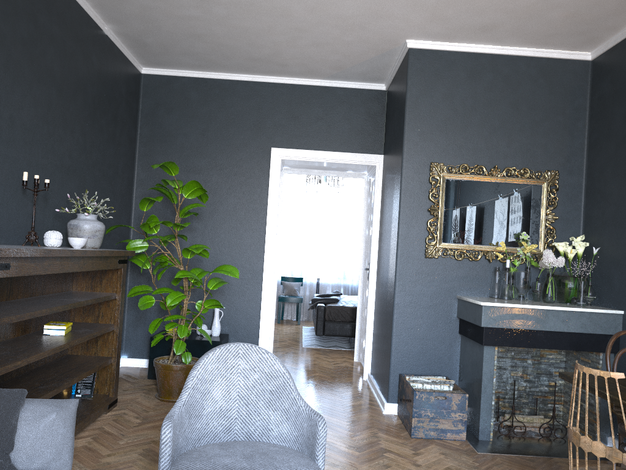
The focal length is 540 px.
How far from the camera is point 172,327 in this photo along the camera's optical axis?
424 cm

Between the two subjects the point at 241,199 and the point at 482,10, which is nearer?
the point at 482,10

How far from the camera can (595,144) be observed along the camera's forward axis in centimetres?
428

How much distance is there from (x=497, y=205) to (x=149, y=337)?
11.6 ft

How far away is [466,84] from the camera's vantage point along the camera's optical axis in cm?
440

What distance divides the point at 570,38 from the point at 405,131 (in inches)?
55.7

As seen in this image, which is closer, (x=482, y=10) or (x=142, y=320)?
(x=482, y=10)

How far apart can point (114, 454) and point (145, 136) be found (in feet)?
10.9

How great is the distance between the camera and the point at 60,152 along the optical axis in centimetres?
381

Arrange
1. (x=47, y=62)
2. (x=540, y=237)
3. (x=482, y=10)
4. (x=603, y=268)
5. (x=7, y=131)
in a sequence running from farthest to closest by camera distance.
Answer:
(x=540, y=237)
(x=603, y=268)
(x=482, y=10)
(x=47, y=62)
(x=7, y=131)

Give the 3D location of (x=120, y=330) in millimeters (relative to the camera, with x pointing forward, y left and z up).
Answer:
(4032, 1435, -643)

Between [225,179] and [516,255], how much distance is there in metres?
2.86

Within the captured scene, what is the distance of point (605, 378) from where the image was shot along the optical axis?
6.85 ft

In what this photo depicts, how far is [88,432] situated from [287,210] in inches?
272

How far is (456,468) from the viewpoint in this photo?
3.25 m

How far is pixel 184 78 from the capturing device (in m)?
5.50

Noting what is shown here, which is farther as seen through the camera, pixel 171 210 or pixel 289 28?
pixel 171 210

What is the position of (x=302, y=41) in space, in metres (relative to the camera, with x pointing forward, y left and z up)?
(4.53, 0.08, 1.69)

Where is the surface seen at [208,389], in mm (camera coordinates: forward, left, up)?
(2290, 440, -616)

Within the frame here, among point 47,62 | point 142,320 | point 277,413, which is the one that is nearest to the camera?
point 277,413

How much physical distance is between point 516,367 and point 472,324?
66cm

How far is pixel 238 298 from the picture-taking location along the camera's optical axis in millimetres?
5468

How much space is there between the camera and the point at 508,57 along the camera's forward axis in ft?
14.5
